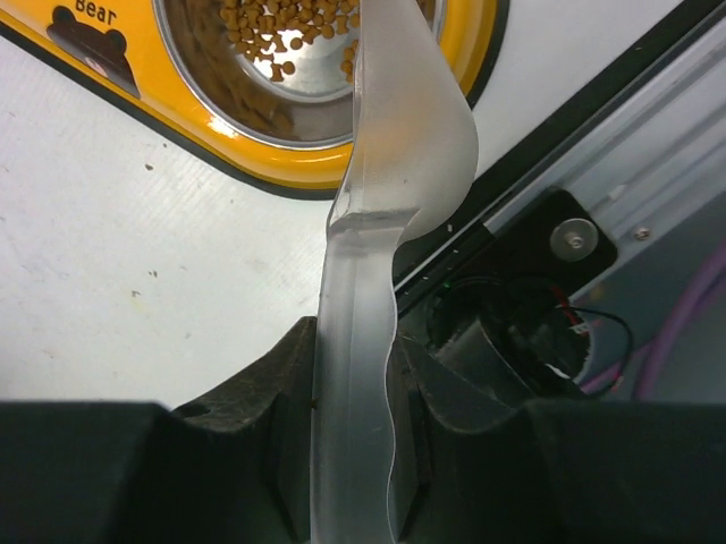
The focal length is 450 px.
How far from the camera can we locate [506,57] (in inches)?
10.01

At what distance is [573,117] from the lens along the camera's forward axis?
267 mm

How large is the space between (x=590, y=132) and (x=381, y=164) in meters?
0.202

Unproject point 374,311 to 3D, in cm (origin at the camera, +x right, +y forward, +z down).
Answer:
(0.4, 12.7, 1.2)

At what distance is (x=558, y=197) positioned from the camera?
272 mm

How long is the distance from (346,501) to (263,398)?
0.161ft

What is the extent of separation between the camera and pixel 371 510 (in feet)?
0.361

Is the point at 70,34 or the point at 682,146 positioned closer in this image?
the point at 70,34

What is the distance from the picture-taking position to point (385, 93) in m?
0.127

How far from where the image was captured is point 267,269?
31.7 centimetres

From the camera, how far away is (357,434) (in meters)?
0.116

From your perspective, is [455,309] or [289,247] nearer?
[455,309]

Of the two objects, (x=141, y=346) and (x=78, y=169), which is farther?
(x=141, y=346)

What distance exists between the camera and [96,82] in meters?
0.264

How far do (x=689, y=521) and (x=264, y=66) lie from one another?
265mm

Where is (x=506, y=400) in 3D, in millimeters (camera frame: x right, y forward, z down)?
(59, 180, 53)

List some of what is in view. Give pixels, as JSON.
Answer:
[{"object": "clear scoop", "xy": [397, 147]}]

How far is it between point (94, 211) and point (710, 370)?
0.469m
